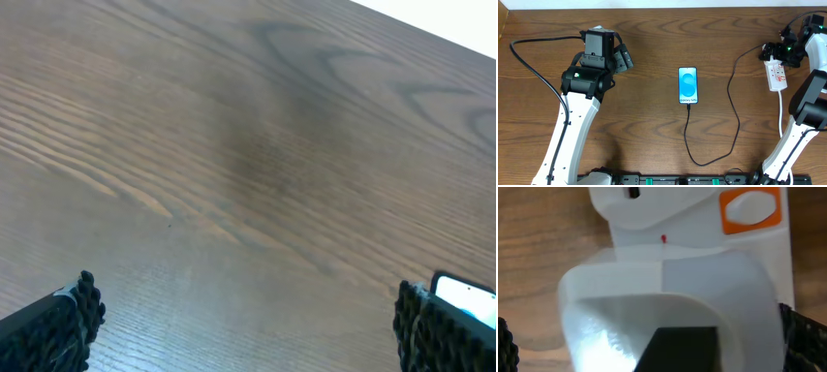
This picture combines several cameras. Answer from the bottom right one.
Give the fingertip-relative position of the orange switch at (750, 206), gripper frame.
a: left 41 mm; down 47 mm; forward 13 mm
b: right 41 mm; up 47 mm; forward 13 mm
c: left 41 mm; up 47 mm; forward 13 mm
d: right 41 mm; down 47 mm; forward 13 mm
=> b
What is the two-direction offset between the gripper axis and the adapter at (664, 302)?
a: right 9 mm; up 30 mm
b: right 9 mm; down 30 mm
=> a
